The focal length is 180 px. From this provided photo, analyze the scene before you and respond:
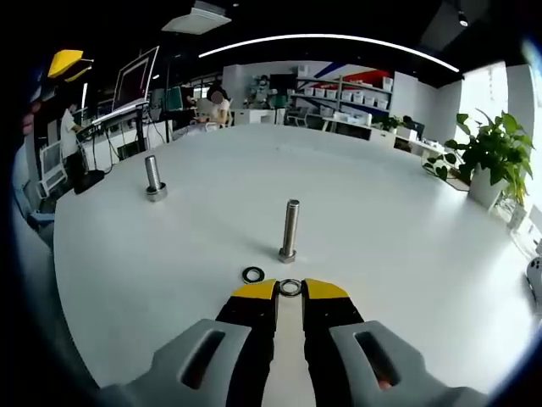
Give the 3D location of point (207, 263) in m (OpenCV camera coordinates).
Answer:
(-0.070, 0.056, 0.146)

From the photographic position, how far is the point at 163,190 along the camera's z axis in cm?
22.7

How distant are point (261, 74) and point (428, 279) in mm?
5131

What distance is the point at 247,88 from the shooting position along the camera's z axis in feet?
13.154

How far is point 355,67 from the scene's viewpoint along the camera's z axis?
3.032 m

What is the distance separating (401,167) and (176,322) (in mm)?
662

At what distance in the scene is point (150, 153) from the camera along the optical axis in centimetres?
45.8

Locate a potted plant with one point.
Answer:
(495, 161)

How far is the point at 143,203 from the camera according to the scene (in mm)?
213

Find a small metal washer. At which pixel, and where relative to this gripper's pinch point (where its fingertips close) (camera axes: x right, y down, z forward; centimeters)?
(290, 287), offset (-0.7, 0.3, -1.5)

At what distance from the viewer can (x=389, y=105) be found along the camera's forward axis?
307.0cm

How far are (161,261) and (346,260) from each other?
182 millimetres

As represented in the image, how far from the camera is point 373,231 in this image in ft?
0.676

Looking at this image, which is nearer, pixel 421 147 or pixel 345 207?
pixel 345 207

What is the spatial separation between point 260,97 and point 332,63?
77.34 inches

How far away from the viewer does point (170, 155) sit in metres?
0.432

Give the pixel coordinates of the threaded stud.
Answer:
(290,230)

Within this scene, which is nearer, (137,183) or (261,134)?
(137,183)

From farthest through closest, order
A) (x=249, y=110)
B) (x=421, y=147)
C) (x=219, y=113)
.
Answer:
(x=249, y=110) > (x=421, y=147) > (x=219, y=113)

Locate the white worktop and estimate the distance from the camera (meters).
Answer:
(406,246), 0.182 meters

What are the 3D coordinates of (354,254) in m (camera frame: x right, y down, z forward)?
(0.073, 0.055, 0.170)
